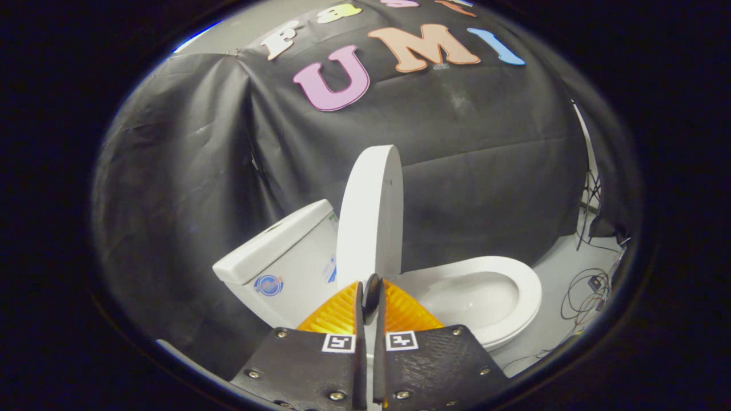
How far into the scene is the point at (245,204), counting from the camera in cm? Just the number.
Answer: 53.7
I'm checking: the point at (494,276) further than 20 cm from the camera?
Answer: Yes
At what distance from the camera does the white tank appear in cm? Just the number.
Answer: 29.3
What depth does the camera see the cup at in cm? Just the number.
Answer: No cup visible
